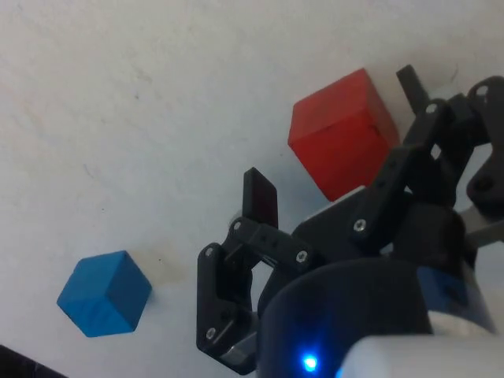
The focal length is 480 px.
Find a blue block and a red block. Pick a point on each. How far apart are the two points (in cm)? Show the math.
Blue block: pixel (104, 295), depth: about 37.9 cm
Red block: pixel (343, 131), depth: about 25.7 cm
Offset in the image plane: about 20.0 cm
Depth offset = 37.9 - 25.7 = 12.2 cm
Total distance = sqrt(offset in the image plane^2 + depth offset^2) = sqrt(20.0^2 + 12.2^2) = 23.4 cm
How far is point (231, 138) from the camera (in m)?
0.330
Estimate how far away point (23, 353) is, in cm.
54.8
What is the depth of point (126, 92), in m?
0.318
